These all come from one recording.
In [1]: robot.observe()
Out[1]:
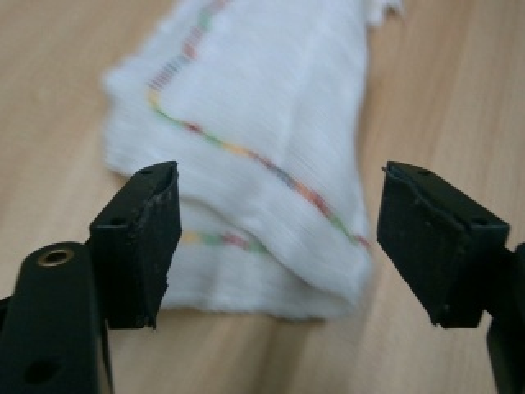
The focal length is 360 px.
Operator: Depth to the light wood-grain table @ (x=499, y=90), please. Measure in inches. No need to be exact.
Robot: Around 8 inches.
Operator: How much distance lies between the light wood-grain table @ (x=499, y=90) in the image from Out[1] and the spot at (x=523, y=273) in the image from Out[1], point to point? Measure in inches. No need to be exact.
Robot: Approximately 7 inches.
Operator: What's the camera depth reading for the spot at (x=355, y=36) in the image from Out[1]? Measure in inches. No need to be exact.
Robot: That's 8 inches.
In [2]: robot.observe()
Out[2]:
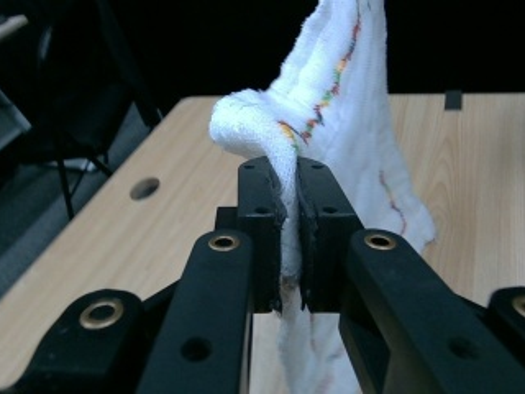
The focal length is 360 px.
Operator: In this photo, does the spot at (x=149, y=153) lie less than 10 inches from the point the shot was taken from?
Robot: no
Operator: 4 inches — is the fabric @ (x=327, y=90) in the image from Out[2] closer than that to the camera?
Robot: no
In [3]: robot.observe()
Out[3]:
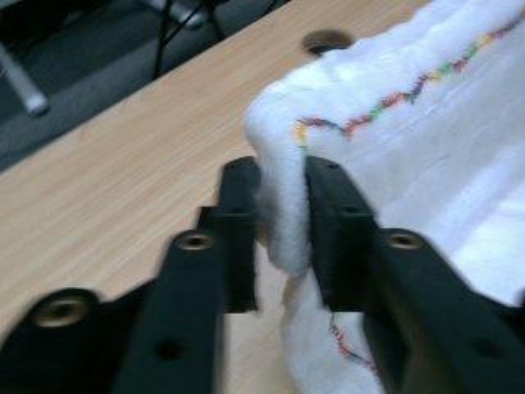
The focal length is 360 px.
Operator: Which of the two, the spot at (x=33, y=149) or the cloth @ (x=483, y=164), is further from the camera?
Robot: It's the spot at (x=33, y=149).
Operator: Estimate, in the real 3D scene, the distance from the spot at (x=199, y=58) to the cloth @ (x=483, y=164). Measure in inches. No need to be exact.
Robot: Looks like 10 inches.
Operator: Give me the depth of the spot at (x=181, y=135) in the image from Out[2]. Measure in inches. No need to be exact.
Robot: The depth is 23 inches.
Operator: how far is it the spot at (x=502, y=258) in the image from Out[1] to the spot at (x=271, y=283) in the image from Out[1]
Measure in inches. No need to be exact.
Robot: That's roughly 4 inches.
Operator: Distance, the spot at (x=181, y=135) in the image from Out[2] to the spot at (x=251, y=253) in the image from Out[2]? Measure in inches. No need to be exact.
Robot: ~22 inches
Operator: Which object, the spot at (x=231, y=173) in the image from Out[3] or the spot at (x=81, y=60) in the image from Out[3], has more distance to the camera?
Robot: Looks like the spot at (x=81, y=60) in the image from Out[3].
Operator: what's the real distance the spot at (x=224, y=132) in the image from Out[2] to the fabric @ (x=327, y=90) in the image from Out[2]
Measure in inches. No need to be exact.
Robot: It's about 2 inches.
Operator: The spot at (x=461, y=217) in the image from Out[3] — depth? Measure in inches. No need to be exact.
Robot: The depth is 8 inches.
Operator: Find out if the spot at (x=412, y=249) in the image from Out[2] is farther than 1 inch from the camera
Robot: yes
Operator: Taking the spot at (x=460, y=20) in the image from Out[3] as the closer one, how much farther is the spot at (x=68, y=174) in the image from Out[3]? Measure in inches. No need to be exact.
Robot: The spot at (x=68, y=174) in the image from Out[3] is farther by 4 inches.
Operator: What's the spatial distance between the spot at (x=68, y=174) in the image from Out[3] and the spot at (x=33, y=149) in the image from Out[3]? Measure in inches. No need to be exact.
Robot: Best guess: 48 inches.
